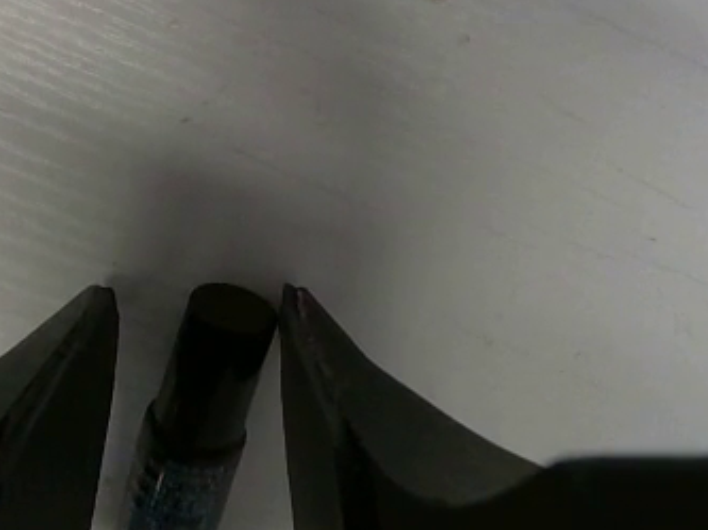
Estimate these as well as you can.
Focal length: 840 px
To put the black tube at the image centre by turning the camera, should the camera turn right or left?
left
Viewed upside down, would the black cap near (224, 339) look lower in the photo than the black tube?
yes
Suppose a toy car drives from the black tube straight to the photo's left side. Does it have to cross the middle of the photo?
no
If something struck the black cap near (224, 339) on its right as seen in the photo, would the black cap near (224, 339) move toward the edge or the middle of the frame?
the edge
